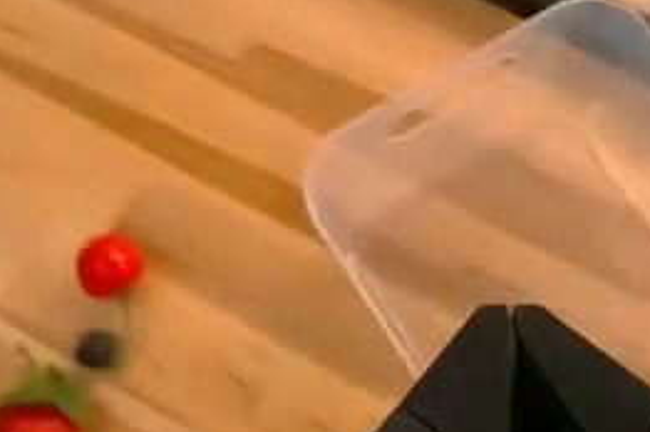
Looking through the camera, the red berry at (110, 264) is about 33.5 centimeters away.
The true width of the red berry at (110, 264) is 2.7 centimeters.
